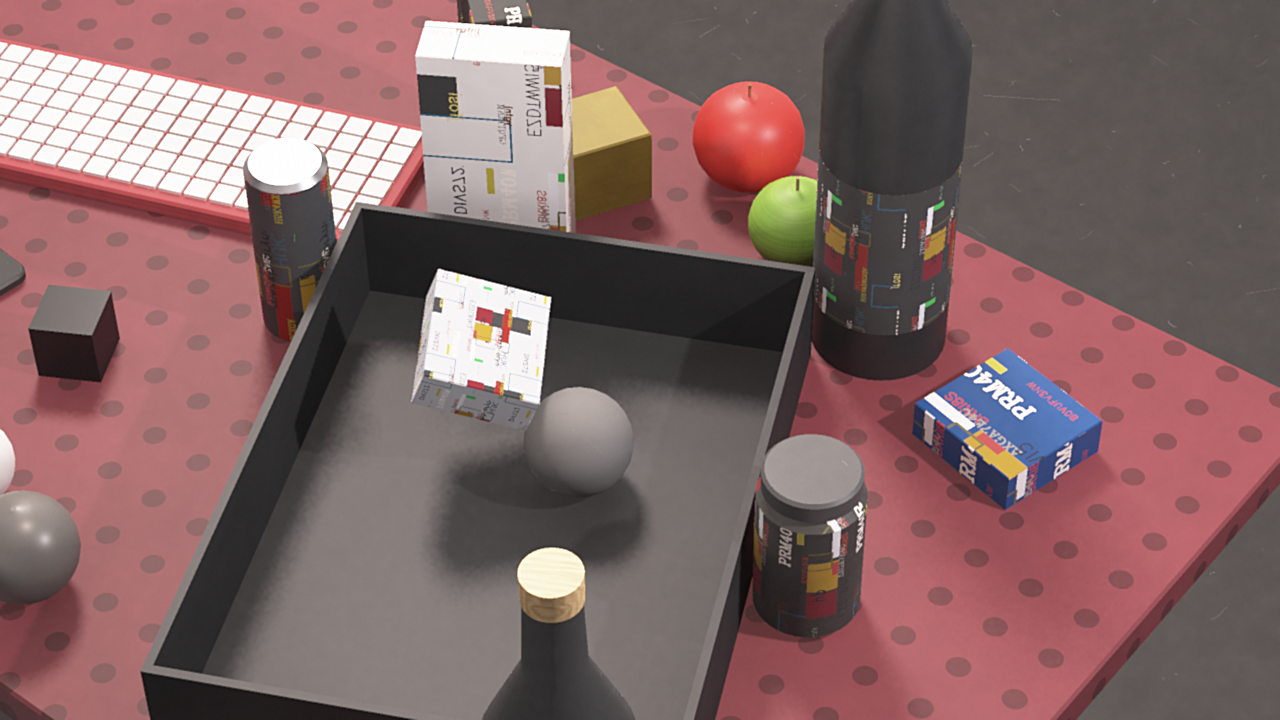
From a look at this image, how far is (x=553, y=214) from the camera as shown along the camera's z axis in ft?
5.916

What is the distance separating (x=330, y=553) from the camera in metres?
1.659

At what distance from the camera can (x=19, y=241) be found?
1870 millimetres

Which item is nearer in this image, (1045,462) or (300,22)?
(1045,462)

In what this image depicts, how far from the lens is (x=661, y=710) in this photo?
1.571 metres

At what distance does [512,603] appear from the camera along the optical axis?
1629mm

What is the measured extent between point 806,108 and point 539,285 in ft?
3.924

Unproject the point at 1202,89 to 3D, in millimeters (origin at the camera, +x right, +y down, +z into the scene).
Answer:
(601, -289, 2958)

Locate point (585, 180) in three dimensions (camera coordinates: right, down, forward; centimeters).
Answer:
(-3.7, -12.0, 185.8)

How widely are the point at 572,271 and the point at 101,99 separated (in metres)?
0.403

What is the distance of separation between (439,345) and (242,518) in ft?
0.507

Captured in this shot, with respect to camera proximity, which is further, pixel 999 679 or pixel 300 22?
pixel 300 22

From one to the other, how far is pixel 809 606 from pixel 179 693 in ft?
1.177

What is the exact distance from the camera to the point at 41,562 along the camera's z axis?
159.5 cm

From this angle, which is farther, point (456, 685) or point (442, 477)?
point (442, 477)

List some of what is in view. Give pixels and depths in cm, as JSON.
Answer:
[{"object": "ball", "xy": [578, 442], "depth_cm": 164.5}, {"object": "keyboard", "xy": [179, 139], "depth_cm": 192.0}]

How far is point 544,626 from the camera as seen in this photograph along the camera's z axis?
125.3 centimetres

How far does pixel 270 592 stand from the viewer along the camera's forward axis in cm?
163.7
